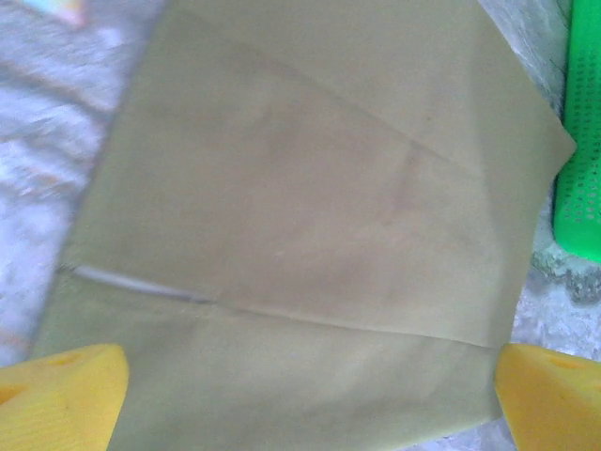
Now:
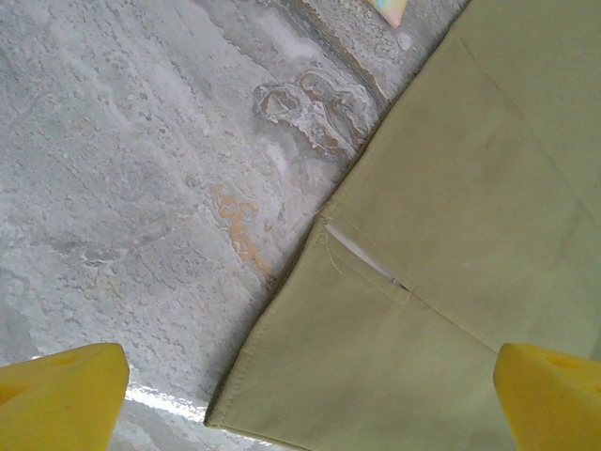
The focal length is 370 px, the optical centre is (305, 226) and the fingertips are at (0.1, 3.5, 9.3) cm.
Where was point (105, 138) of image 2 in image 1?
out of view
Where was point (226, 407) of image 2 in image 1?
out of view
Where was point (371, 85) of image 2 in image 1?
[79, 101]
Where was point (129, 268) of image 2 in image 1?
out of view
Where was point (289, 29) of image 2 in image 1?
out of view
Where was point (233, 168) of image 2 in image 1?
out of view
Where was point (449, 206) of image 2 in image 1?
[235, 199]
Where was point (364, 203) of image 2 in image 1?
[119, 230]
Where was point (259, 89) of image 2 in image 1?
out of view
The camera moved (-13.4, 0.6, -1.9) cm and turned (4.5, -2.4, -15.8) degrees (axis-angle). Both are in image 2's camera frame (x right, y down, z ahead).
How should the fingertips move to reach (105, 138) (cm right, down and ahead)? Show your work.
Same point in image 1: out of view, so can't triangulate
Depth by eye ~ 16.8 cm
Right of the camera = (x - centre x) * depth / focal length = (105 - 305) * 16.8 / 370 = -9.1 cm
Down from the camera = (y - centre y) * depth / focal length = (138 - 226) * 16.8 / 370 = -4.0 cm
Offset = (right, down, depth) - fingertips = (-9.1, -4.0, 16.8) - (0.1, 3.5, 9.3) = (-9.2, -7.5, 7.5) cm
Would closing now pinch that exact spot? no
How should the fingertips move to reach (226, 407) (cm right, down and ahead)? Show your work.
Same point in image 1: out of view, so can't triangulate
Depth by eye ~ 20.5 cm
Right of the camera ~ -4.4 cm
Down from the camera ~ 10.2 cm
Offset = (right, down, depth) - fingertips = (-4.4, 10.2, 20.5) - (0.1, 3.5, 9.3) = (-4.5, 6.7, 11.2) cm
Would closing now pinch that exact spot? no
